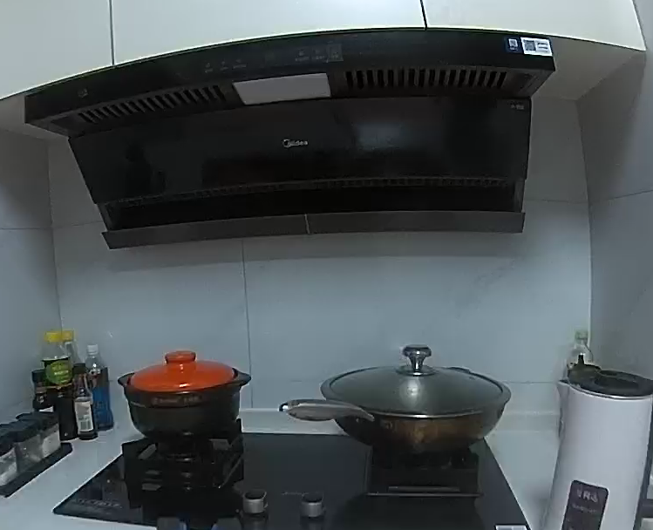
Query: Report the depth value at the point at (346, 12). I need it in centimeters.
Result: 77.8 centimeters
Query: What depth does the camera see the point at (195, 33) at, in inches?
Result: 31.4 inches
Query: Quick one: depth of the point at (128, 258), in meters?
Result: 1.213 meters
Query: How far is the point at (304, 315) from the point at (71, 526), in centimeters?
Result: 66.9 centimeters
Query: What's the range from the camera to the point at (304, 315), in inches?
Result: 46.6 inches
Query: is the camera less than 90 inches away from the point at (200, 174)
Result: yes
